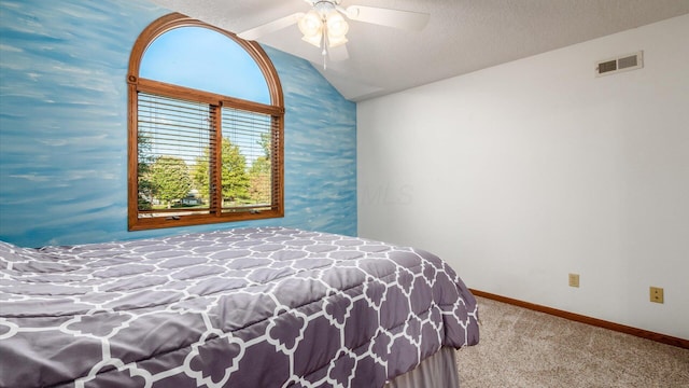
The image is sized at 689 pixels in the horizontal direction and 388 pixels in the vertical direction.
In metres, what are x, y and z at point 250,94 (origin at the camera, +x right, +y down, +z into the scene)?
(-0.99, -1.05, 3.26)

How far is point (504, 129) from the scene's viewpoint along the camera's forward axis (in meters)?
2.91

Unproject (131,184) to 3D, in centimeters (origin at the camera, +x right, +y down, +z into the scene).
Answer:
(-166, -7, 242)

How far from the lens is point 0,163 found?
1.94 meters

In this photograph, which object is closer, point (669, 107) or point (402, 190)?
point (669, 107)

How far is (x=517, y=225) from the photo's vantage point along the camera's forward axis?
9.36ft

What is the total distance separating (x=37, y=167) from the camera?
80.5 inches

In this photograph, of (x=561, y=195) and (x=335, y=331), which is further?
(x=561, y=195)

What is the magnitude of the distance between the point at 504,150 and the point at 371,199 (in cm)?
170

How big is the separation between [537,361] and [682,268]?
123 centimetres

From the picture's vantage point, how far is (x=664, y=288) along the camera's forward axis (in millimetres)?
2150

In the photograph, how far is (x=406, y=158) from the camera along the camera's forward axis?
145 inches

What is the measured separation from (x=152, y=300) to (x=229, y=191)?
2256 millimetres

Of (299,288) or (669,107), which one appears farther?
(669,107)

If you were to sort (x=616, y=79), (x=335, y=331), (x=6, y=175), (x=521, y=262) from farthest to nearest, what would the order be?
(x=521, y=262) → (x=616, y=79) → (x=6, y=175) → (x=335, y=331)

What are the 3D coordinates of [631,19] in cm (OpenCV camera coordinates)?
(203, -123, 218)

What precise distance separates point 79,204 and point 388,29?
273cm

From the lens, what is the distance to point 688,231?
2080 mm

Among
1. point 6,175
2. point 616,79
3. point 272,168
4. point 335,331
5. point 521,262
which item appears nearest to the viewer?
point 335,331

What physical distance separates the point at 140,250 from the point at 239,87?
2.01m

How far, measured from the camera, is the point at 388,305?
4.27 ft

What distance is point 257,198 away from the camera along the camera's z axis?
334 centimetres

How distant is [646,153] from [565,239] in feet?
2.72
